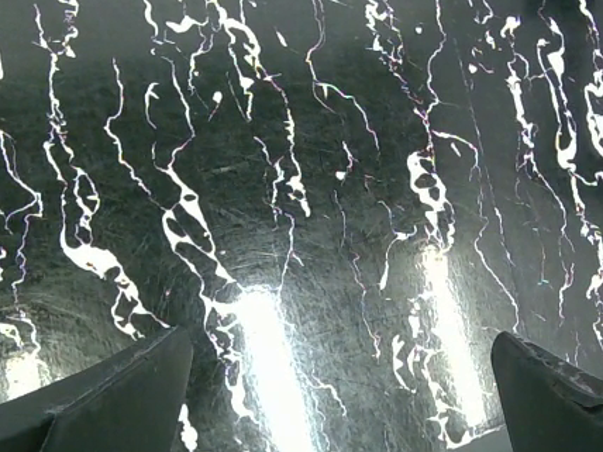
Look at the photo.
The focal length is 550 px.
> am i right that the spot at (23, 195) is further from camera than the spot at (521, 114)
No.
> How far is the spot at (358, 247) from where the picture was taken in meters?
About 0.357 m.
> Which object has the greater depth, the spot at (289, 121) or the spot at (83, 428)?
The spot at (289, 121).
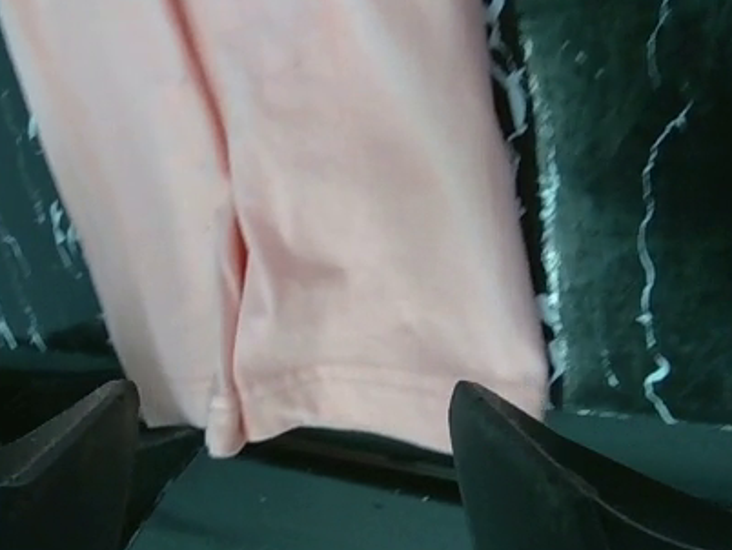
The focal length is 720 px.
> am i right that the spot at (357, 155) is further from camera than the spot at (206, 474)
No.
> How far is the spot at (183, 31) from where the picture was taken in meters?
About 0.261 m.
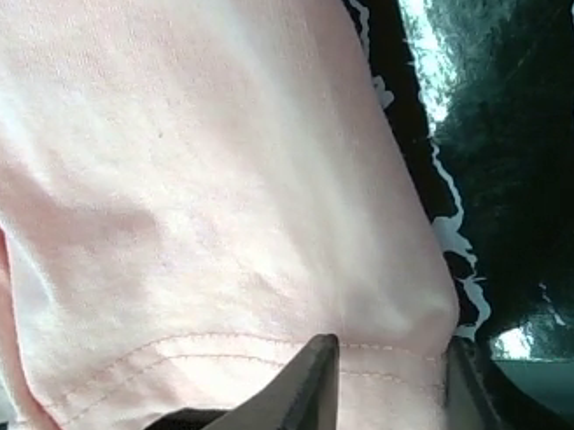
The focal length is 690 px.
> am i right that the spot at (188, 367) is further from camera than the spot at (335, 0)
Yes.
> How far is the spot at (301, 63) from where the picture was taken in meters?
About 0.116 m.
